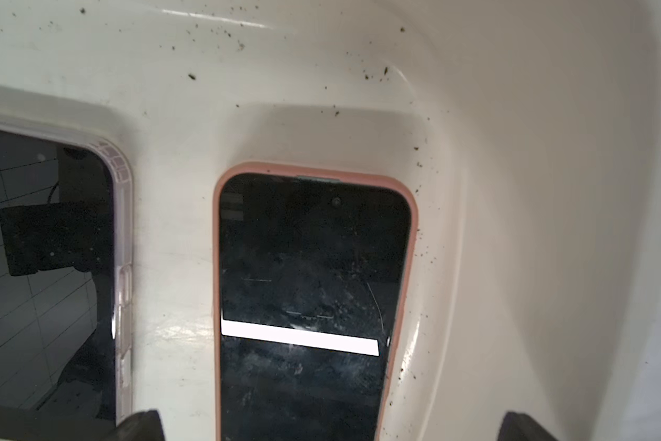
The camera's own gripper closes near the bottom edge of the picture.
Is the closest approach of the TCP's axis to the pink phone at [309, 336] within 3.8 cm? Yes
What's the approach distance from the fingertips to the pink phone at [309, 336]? About 5.1 cm
